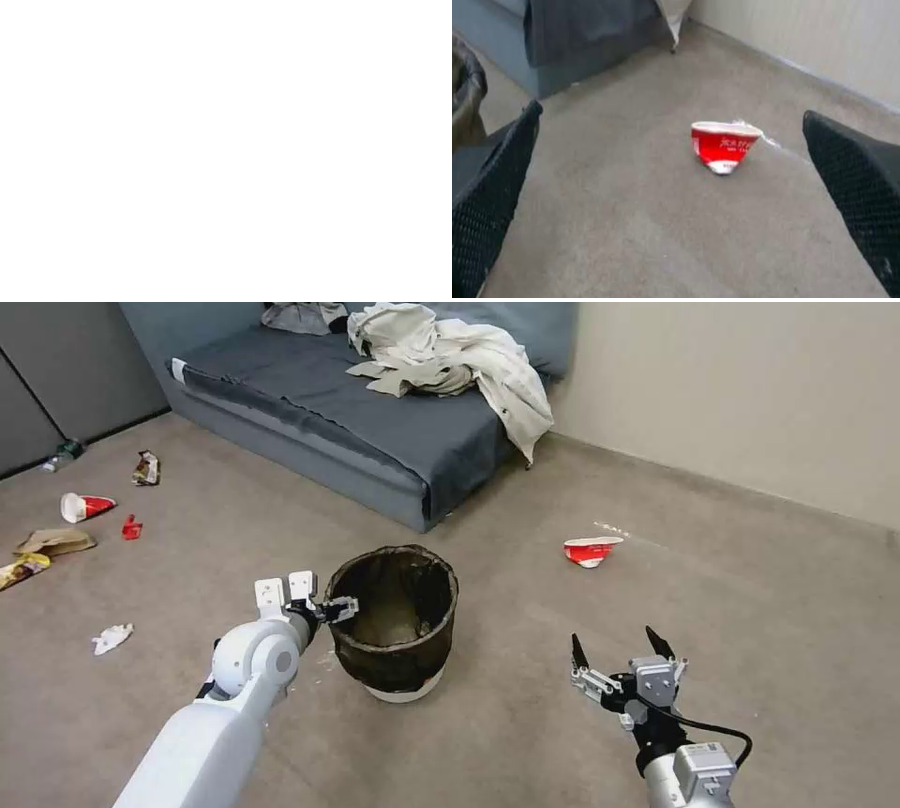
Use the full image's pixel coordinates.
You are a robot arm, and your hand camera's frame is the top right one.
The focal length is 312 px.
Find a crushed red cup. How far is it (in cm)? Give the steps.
Position in the image: (723, 144)
Edge pixels: (693, 148), (750, 148)
Apparent span = 750 - 693 = 57 px
Real span: about 13.1 cm
Depth = focal length * real span / apparent span = 312 * 13.1 / 57 = 71.7 cm
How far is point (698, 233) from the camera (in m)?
0.59
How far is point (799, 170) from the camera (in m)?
0.75
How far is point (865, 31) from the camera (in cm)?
98.1
